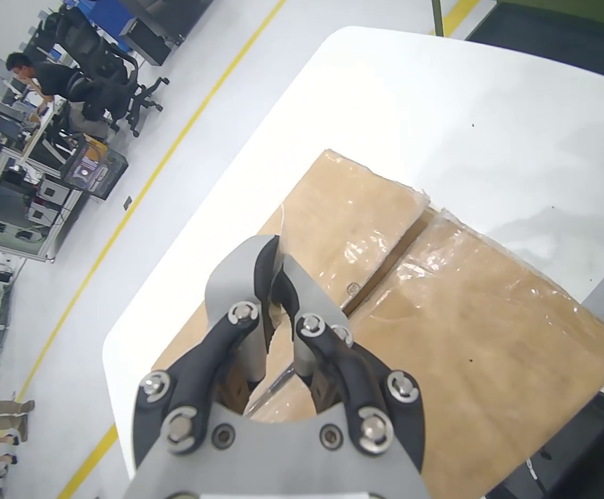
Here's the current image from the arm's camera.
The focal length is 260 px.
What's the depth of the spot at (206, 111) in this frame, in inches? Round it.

Its depth is about 77 in.

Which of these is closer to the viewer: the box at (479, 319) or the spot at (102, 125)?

I'd say the box at (479, 319).

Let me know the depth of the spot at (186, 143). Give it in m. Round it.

About 1.94 m.

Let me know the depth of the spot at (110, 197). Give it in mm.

The camera is 2347 mm from the spot at (110, 197).

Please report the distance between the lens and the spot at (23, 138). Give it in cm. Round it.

Depth: 212 cm.

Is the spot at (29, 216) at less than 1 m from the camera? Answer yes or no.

No.

